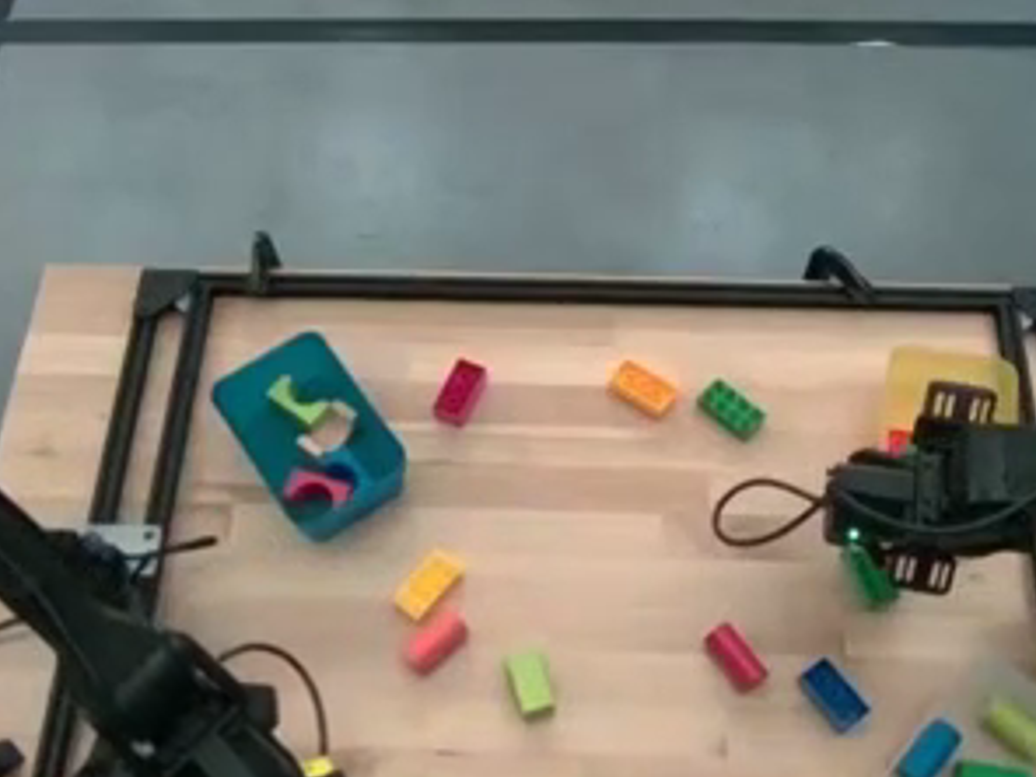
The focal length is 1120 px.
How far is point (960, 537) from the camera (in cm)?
78.4
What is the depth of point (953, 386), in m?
0.918
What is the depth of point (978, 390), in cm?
91.7
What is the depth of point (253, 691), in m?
0.883
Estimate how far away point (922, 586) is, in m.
0.955
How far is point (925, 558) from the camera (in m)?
0.950
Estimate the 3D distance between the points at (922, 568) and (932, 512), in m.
0.156
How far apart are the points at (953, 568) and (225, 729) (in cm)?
60.1
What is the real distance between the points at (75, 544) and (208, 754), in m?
0.283
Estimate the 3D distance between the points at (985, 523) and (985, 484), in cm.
2.6
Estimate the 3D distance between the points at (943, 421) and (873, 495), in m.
0.142
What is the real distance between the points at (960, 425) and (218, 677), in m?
0.610
